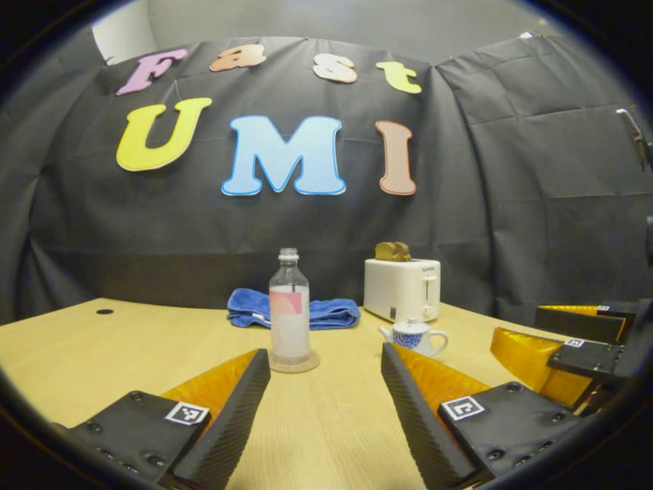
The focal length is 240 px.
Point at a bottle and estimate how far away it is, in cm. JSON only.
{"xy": [288, 283], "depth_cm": 35.2}
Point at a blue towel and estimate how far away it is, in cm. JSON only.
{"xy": [335, 313], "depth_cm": 54.9}
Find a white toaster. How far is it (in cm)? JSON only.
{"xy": [401, 283], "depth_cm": 53.4}
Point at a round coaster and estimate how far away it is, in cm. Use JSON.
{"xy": [288, 369], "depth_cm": 33.2}
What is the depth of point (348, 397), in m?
0.257
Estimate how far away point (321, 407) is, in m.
0.236
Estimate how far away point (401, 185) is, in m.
0.764
